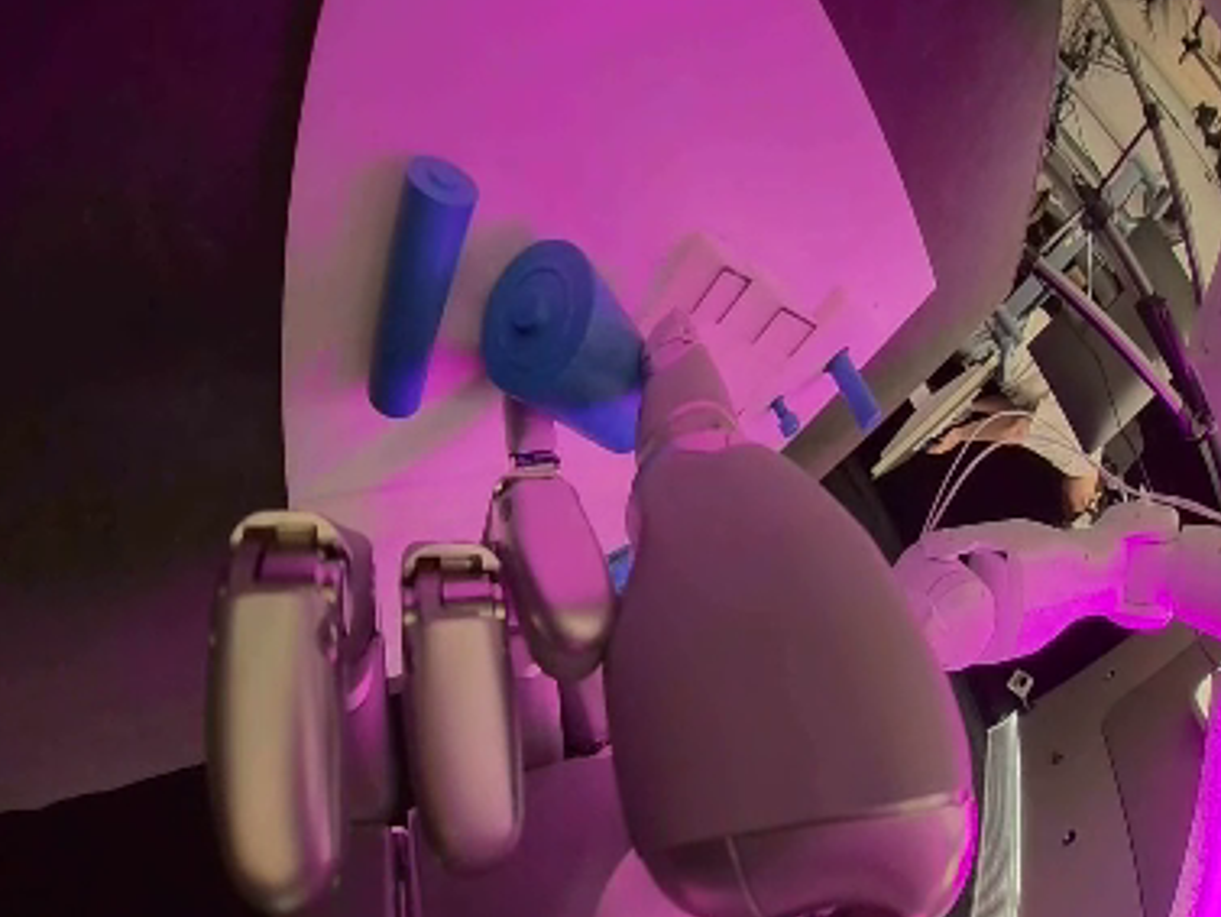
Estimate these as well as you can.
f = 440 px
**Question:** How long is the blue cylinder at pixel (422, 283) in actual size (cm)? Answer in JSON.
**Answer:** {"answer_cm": 5.4}

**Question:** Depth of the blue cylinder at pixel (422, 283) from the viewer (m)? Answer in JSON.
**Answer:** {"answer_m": 0.083}

